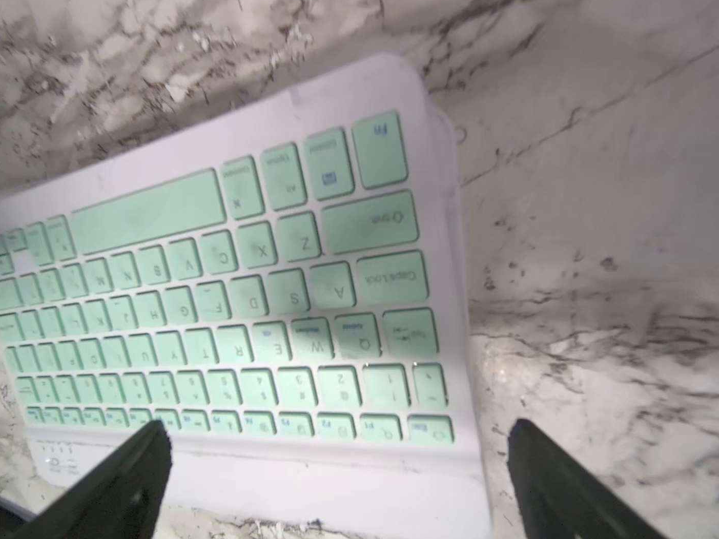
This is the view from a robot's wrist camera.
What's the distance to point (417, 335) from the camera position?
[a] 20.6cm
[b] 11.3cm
[b]
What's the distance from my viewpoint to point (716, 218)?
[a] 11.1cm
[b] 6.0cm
[a]
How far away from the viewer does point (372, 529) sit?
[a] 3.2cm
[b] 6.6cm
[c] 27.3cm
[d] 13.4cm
[d]
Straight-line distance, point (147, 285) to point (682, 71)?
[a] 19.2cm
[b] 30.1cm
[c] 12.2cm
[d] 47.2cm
[a]
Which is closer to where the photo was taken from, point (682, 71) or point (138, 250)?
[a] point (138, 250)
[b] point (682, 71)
[b]
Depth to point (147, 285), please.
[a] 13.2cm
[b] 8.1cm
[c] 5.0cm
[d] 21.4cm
[a]
